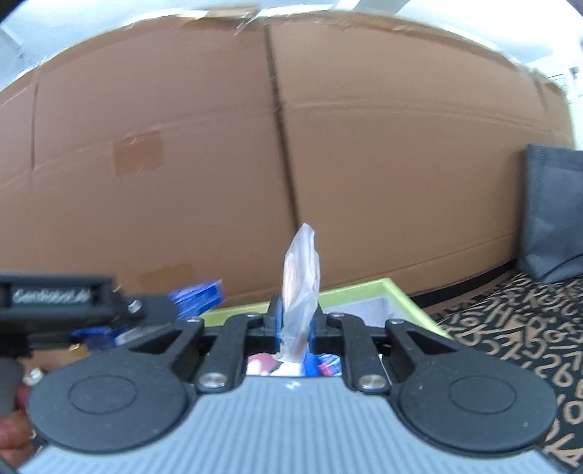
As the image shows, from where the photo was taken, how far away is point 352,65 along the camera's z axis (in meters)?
0.291

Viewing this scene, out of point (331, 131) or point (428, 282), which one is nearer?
point (331, 131)

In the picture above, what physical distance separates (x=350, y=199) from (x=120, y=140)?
0.935 ft

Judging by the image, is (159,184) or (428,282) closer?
(159,184)

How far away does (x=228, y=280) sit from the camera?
0.301 meters

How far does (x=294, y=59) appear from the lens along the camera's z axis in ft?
0.905

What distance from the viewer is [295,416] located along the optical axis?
49mm

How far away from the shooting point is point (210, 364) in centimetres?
6.6

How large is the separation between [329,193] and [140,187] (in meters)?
0.219

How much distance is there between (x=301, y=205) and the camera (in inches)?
11.93

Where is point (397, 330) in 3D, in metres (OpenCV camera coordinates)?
(0.036, 0.027, 0.087)

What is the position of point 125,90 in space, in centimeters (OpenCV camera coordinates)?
(-20.3, -19.6, 23.1)

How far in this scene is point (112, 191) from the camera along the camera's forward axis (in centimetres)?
25.2

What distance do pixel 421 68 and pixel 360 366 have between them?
439 millimetres

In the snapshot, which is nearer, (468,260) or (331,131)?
(331,131)

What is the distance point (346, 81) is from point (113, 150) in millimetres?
299

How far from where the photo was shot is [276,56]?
270 millimetres

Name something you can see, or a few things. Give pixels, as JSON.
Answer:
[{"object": "dark patterned cloth", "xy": [510, 328]}, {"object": "grey bag", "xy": [554, 215]}]
